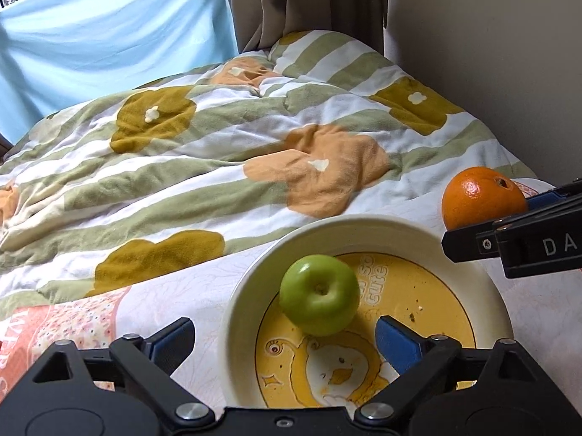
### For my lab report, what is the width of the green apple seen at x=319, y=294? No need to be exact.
Around 5 cm, I'd say.

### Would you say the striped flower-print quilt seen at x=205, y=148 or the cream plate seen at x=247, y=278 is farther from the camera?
It's the striped flower-print quilt.

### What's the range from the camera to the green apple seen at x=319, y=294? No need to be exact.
Looks like 19 cm.

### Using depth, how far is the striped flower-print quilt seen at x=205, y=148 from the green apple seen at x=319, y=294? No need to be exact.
It comes to 56 cm.

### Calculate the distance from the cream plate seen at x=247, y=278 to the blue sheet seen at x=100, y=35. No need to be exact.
Straight line: 130 cm.

